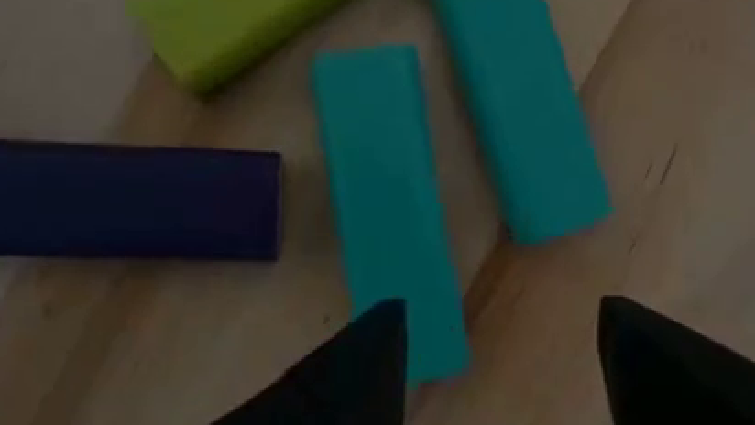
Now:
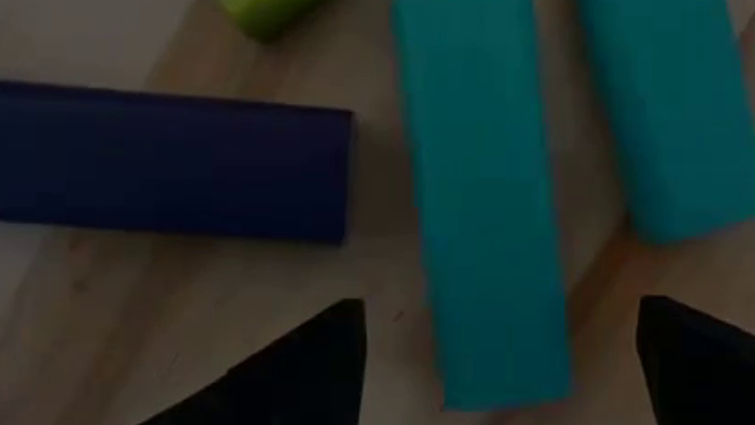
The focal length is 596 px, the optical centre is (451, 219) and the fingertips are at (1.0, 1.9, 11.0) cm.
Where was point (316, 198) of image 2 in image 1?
[252, 224]
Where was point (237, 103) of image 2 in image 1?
[185, 150]
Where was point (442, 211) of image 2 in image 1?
[353, 228]
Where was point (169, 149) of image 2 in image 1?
[130, 189]
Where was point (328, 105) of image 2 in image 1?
[259, 149]
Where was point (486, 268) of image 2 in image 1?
[392, 271]
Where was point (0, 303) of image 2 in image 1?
out of view
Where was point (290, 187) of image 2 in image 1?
[231, 216]
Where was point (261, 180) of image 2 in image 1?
[206, 211]
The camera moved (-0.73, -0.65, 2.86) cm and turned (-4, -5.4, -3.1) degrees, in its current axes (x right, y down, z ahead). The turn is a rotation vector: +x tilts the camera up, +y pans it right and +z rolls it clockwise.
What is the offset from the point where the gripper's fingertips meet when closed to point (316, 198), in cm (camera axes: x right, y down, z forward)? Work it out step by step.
In image 1: (252, 224)
Lens distortion: small
With the camera's turn undone = (252, 224) rotated by (4, 5.4, 3.1) degrees = (313, 174)
Parallax in y = 174 - 198 = -24 px
Pixels from centre = 174 - 219 = -45 px
Depth = (focal length * move down - pixels from centre * move ahead) / parallax = (596 * (-0.65) - (-45) * 2.86) / (-24) = (-387.4 - (-128.7)) / (-24) = -258.7 / (-24) = 10.8 cm
Right of the camera = (x - centre x) * depth / focal length = (316 - 451) * 10.8 / 596 = -2.4 cm
Down from the camera = (y - centre y) * depth / focal length = (198 - 219) * 10.8 / 596 = -0.4 cm
From the fingertips = (right, down, depth) - fingertips = (-2.4, -0.4, 10.8) - (1.0, 1.9, 11.0) = (-3.4, -2.3, -0.2) cm
Between the fingers? no
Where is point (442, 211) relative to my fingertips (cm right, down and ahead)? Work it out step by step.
In image 1: (353, 228)
Lens distortion: small
With the camera's turn undone = (353, 228) rotated by (4, 5.4, 3.1) degrees = (411, 183)
Parallax in x = 411 - 442 = -31 px
Pixels from centre = 411 - 451 = -40 px
Depth = (focal length * move right - pixels from centre * move ahead) / parallax = (596 * (-0.73) - (-40) * 2.86) / (-31) = (-435.08 - (-114.4)) / (-31) = -320.68 / (-31) = 10.3 cm
Right of the camera = (x - centre x) * depth / focal length = (442 - 451) * 10.3 / 596 = -0.2 cm
Down from the camera = (y - centre y) * depth / focal length = (211 - 219) * 10.3 / 596 = -0.1 cm
From the fingertips = (right, down, depth) - fingertips = (-0.2, -0.1, 10.3) - (1.0, 1.9, 11.0) = (-1.2, -2.0, -0.7) cm
Between the fingers? no
